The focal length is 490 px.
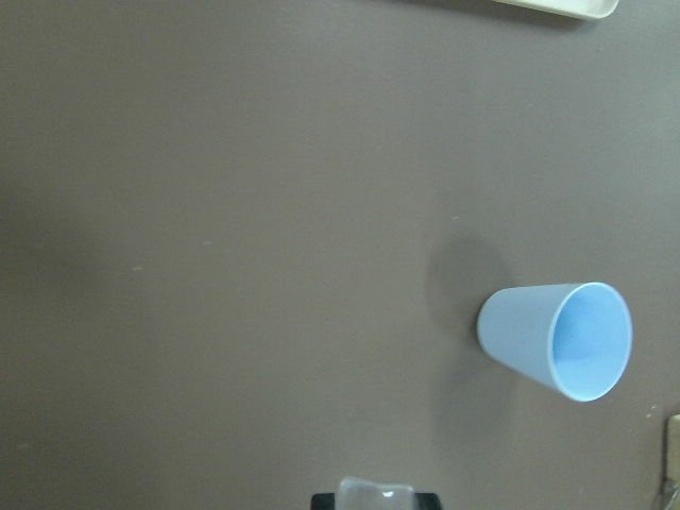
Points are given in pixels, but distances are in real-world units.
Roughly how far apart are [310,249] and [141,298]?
9.8cm

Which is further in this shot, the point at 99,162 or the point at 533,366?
the point at 533,366

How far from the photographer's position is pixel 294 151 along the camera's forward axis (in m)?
0.294

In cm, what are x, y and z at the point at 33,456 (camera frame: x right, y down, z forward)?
(-14.9, 9.6, 23.8)

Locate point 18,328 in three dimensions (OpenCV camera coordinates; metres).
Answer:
(-0.154, 0.034, 0.235)

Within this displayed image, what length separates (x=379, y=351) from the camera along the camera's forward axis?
0.319 m

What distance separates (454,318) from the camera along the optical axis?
1.133ft

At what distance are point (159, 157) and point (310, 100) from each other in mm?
95

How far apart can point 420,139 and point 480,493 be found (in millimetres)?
255

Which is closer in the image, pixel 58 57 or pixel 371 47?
pixel 58 57

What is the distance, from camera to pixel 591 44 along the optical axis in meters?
0.408

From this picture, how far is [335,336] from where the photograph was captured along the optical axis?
306 millimetres

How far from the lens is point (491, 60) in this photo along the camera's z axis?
1.172ft

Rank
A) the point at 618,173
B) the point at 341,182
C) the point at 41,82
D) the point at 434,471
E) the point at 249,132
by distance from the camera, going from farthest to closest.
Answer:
the point at 618,173, the point at 434,471, the point at 341,182, the point at 249,132, the point at 41,82

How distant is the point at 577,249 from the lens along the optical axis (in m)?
0.403

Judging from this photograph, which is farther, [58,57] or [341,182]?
[341,182]

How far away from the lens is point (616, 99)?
0.424 m

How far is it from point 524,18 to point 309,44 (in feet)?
0.596

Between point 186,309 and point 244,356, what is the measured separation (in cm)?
4.3

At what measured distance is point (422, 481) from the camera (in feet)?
1.095

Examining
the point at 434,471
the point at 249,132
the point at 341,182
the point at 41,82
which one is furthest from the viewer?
the point at 434,471

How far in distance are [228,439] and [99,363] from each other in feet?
0.267

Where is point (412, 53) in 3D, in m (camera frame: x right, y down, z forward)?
(0.048, -0.135, 0.327)
